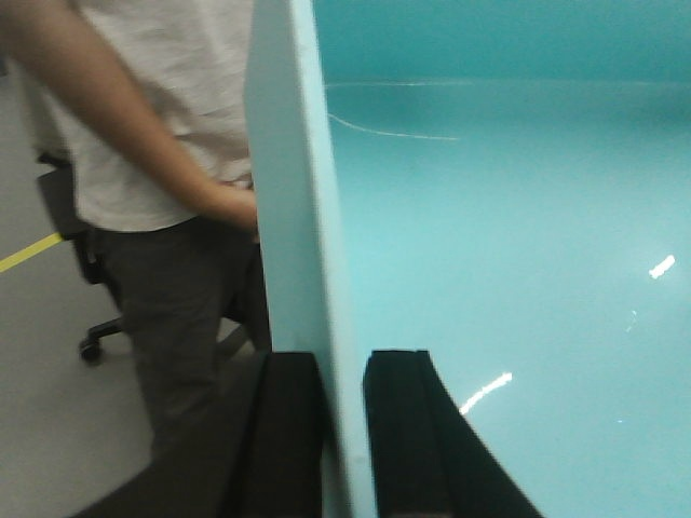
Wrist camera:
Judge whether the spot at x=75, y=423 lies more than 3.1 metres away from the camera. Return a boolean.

False

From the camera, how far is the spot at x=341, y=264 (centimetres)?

10.8 centimetres

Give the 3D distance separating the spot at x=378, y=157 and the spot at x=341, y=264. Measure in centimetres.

13.4 centimetres

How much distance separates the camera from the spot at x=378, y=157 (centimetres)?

23.4 centimetres

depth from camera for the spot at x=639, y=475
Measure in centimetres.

20.0 centimetres

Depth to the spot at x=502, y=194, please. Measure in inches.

8.9 inches

